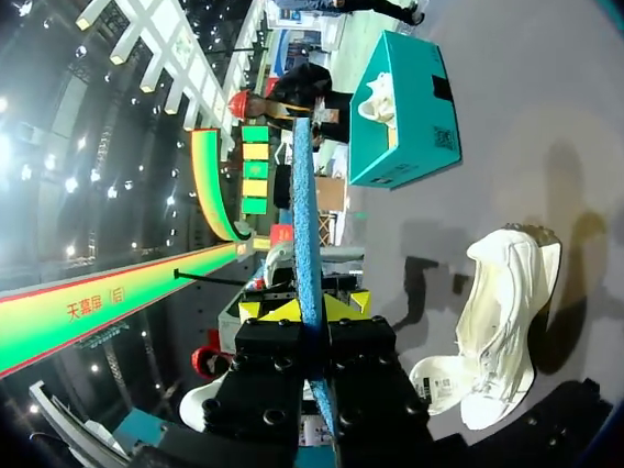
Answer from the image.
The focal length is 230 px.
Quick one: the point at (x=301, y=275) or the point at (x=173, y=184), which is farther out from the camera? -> The point at (x=173, y=184)
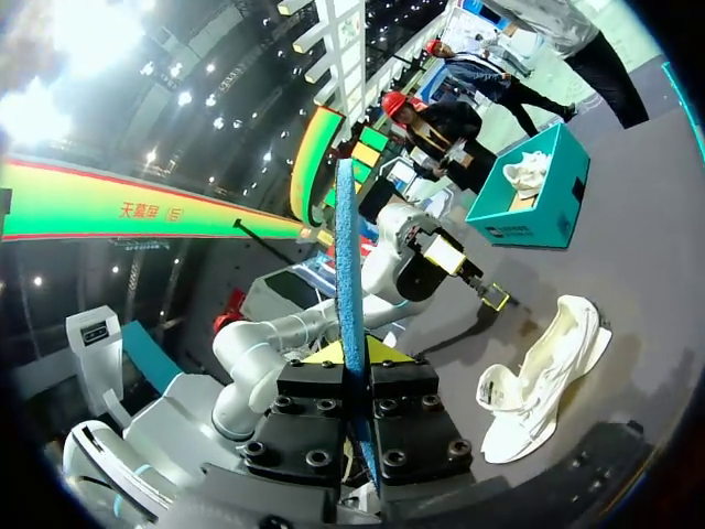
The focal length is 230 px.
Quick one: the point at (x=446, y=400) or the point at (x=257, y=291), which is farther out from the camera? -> The point at (x=257, y=291)
